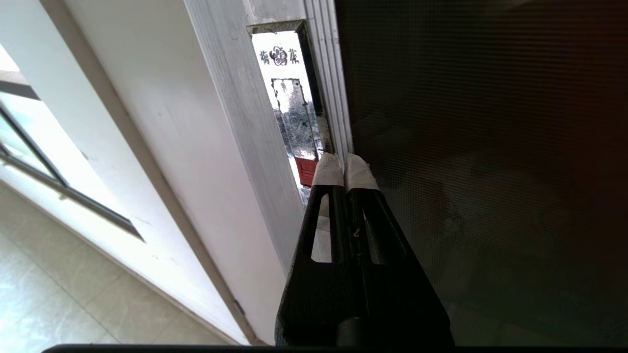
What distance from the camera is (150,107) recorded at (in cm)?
62.9

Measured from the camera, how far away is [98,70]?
0.66 m

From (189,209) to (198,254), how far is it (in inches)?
8.11

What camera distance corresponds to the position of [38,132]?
1.52m

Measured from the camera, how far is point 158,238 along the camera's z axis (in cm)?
108.8

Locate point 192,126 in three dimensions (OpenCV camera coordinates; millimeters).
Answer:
(-231, -97, 590)

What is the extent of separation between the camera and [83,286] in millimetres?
2006

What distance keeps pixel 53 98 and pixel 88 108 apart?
0.614ft

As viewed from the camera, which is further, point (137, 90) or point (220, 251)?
point (220, 251)

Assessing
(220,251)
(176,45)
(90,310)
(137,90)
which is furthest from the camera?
(90,310)

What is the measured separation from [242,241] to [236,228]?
50 mm

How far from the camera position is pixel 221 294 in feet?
3.66

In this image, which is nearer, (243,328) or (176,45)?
(176,45)

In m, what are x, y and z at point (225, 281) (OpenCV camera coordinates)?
(-0.308, 0.353, 1.078)

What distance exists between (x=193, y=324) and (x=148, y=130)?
1.30 meters

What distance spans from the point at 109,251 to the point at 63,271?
1.608ft

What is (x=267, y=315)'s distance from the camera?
1.06m

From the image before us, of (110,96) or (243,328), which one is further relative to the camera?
(243,328)

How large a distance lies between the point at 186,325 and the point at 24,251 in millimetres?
1739

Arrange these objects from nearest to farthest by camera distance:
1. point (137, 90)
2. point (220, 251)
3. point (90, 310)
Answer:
point (137, 90) < point (220, 251) < point (90, 310)

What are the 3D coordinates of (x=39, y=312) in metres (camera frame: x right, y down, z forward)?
(-1.687, 0.818, 1.918)

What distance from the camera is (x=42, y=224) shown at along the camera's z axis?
8.589 feet

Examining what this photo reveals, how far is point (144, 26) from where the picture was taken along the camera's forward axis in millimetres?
489
